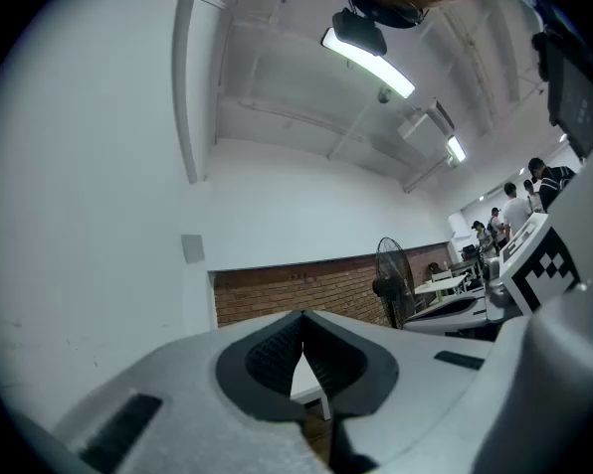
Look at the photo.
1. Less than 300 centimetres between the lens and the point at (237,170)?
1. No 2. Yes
2.
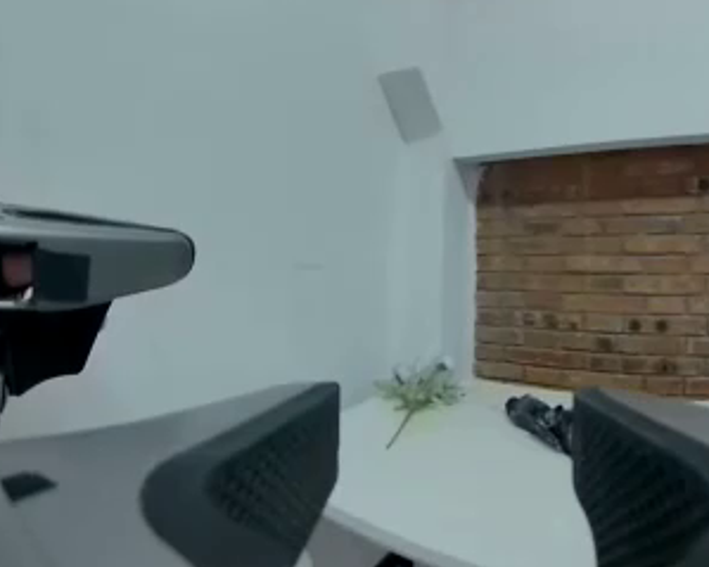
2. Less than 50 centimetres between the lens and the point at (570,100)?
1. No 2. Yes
1.
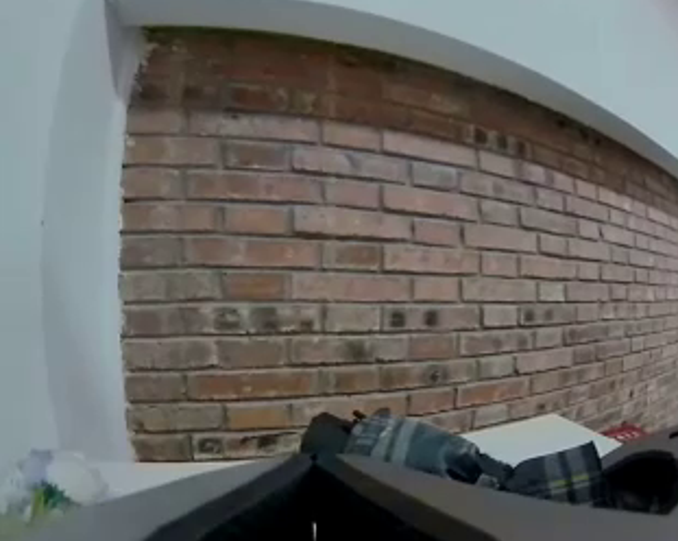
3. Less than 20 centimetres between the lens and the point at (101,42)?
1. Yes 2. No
2.
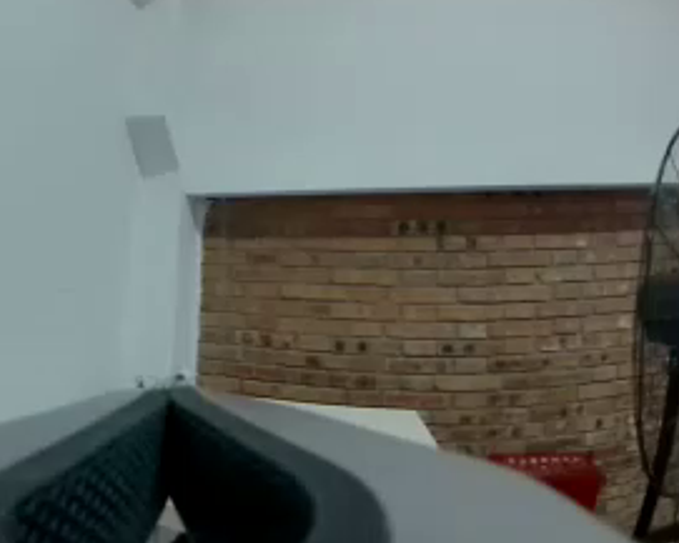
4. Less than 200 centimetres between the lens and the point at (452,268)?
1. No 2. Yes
2.
